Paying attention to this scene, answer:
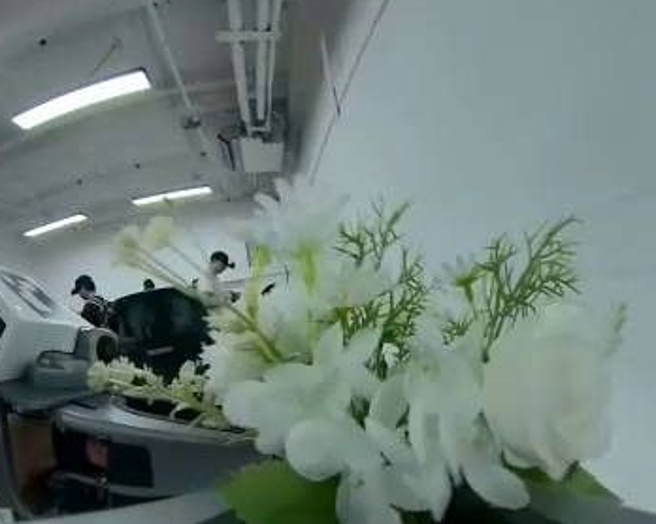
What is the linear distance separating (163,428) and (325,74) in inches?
93.71

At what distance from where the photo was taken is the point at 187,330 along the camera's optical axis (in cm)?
101.4

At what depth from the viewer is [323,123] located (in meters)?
2.271

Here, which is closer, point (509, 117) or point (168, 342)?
point (509, 117)

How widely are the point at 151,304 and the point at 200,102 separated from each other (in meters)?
3.300

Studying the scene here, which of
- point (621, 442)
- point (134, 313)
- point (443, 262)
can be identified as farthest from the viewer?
point (134, 313)

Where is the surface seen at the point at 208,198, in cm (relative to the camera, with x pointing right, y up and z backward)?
(-215.7, 117.8, -515.2)

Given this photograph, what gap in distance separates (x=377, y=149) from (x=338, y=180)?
730 millimetres

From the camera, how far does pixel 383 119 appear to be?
1224 mm

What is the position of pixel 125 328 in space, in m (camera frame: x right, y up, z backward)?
(-0.768, -0.216, -0.959)

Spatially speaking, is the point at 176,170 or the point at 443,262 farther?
the point at 176,170

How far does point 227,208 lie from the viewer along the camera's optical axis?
5.196m

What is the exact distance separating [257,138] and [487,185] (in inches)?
131.95

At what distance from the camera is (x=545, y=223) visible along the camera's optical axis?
1.561 feet

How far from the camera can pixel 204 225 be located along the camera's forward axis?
16.399 feet

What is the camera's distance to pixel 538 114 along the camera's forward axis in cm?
47.2

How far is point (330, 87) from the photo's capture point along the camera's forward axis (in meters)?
1.911

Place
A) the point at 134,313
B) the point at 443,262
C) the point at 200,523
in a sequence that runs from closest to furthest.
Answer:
the point at 200,523
the point at 443,262
the point at 134,313

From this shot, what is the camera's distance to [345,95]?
1695 millimetres

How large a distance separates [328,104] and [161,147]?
3212 mm

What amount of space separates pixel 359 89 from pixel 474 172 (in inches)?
42.12

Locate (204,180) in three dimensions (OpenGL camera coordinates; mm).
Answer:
(-2168, 1481, -4993)
